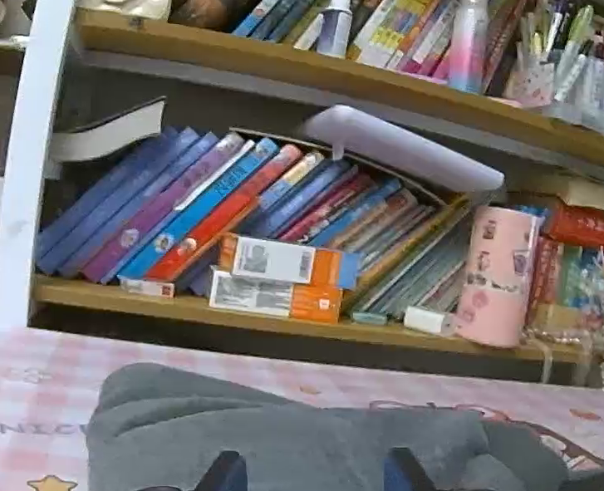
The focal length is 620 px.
Which one is farther, camera-wise: point (297, 103) or the bookshelf located at (361, 74)?
point (297, 103)
Please report the distance between the lens and point (432, 379).
roughly 66.7 centimetres
Does point (574, 95) fall at a range of less than 100 centimetres from the camera? Reply YES or NO.
YES
